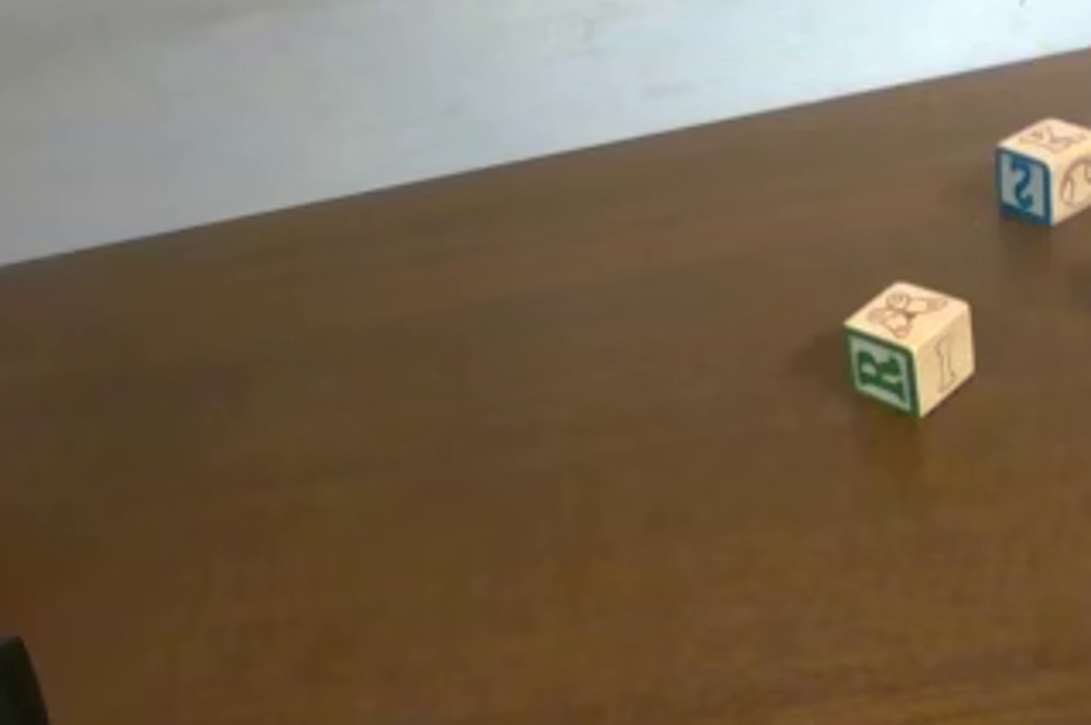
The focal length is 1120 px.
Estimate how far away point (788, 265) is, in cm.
47.5
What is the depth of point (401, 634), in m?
0.342
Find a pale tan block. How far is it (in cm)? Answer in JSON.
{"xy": [911, 333], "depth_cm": 36.0}
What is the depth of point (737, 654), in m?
0.306
